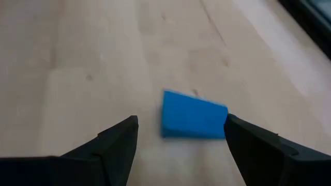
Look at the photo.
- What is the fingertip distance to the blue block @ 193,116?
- About 0.8 in
